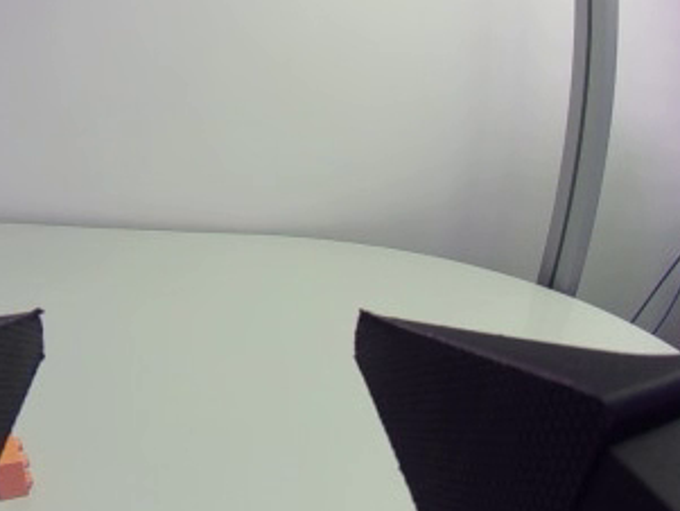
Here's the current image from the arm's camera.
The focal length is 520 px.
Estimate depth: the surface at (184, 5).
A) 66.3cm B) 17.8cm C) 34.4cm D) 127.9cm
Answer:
A
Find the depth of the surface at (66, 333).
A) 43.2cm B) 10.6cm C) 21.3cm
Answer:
A
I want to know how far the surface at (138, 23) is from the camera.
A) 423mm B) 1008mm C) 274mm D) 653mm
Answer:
D
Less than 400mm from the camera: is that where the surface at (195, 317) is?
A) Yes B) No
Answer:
B
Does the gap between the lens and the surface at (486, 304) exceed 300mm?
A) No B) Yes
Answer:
B
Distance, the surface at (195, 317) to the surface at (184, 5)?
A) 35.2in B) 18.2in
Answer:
B
